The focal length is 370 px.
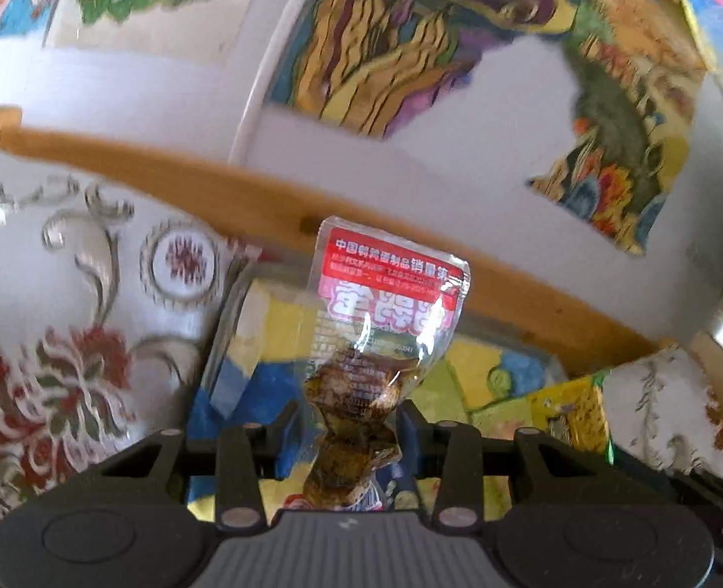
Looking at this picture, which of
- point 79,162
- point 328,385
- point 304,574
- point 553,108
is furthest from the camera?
point 553,108

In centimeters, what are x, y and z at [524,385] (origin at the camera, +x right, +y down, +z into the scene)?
(17.8, 9.6, 36.7)

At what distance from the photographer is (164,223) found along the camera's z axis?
0.23m

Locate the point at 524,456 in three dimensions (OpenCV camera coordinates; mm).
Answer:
(38, 37, 75)

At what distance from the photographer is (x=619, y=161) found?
0.37m

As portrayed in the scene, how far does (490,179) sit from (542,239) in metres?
0.10

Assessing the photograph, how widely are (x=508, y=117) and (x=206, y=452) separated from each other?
0.40 metres

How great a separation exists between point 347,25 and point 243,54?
10.5 centimetres

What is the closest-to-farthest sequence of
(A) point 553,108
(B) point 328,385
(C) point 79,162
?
(B) point 328,385
(C) point 79,162
(A) point 553,108

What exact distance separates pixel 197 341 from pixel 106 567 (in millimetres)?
191

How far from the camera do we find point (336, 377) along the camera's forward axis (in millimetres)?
127

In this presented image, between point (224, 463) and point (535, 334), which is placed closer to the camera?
point (224, 463)

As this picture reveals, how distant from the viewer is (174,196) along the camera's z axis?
28.3 centimetres

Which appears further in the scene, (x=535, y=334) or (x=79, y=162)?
(x=535, y=334)

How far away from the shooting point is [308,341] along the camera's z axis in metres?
0.13

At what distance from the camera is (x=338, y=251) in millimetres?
127

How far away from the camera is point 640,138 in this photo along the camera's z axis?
0.35 metres

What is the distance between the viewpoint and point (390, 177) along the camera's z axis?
14.58 inches

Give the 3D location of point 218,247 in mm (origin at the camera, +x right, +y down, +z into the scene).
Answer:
(-111, -37, 272)

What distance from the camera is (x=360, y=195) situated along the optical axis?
37.6 centimetres

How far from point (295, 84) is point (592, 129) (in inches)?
13.42

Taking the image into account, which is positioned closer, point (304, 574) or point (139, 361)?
point (304, 574)

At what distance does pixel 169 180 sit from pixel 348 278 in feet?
0.77
